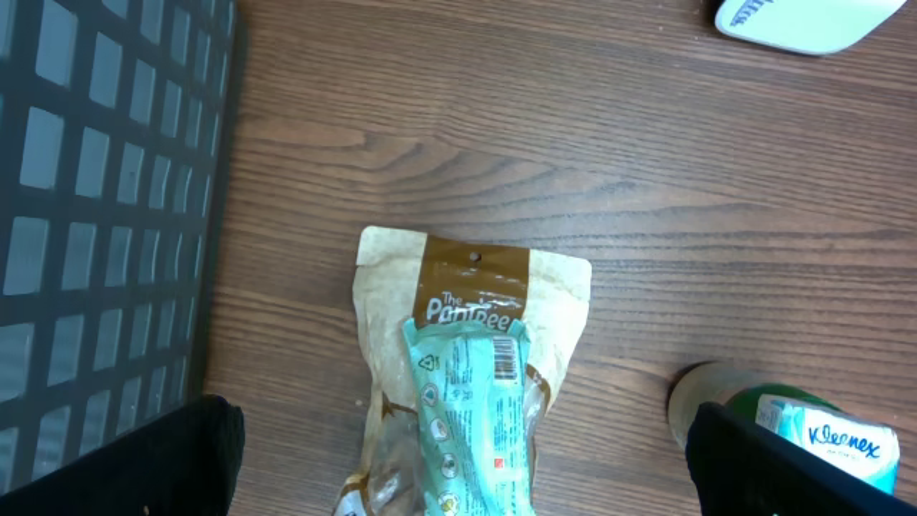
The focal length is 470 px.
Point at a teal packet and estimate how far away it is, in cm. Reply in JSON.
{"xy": [469, 359], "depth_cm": 26.6}
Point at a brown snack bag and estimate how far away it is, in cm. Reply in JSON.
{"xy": [437, 280], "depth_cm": 29.2}
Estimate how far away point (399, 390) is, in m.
0.27
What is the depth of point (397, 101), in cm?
31.8
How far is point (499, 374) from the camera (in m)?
0.27
